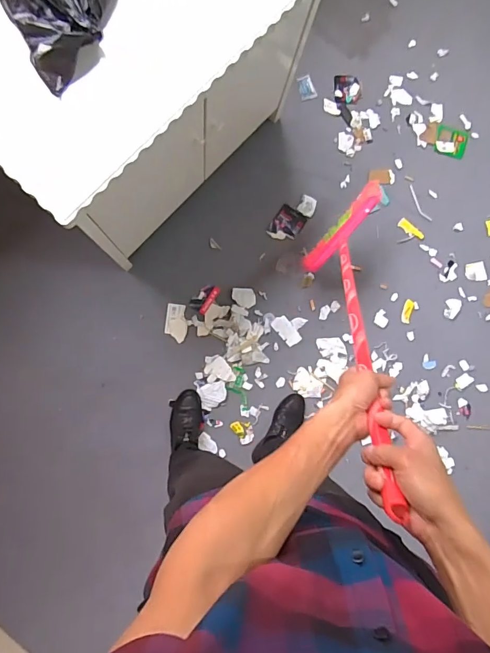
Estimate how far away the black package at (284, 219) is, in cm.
143.4
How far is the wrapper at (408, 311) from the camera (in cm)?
146.2
